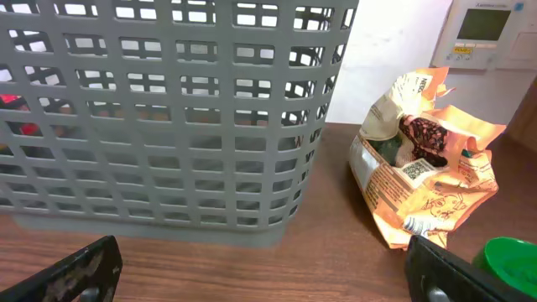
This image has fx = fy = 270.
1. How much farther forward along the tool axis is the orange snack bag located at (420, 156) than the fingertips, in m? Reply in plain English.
Around 0.198 m to go.
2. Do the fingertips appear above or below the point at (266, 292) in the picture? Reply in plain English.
In the picture, the fingertips are above the point at (266, 292).
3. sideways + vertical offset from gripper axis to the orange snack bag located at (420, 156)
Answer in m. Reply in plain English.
The sideways and vertical offset from the gripper's axis to the orange snack bag located at (420, 156) is 0.169 m to the right and 0.059 m down.
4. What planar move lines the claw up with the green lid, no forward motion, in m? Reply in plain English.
Needs 0.187 m to the right and 0.093 m down to point at the green lid.
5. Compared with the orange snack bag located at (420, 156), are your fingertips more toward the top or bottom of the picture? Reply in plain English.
The fingertips are nearer the bottom of the picture than the orange snack bag located at (420, 156).
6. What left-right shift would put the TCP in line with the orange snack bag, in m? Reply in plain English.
Just about 0.169 m to the right.
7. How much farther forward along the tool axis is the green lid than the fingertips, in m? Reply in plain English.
0.086 m.
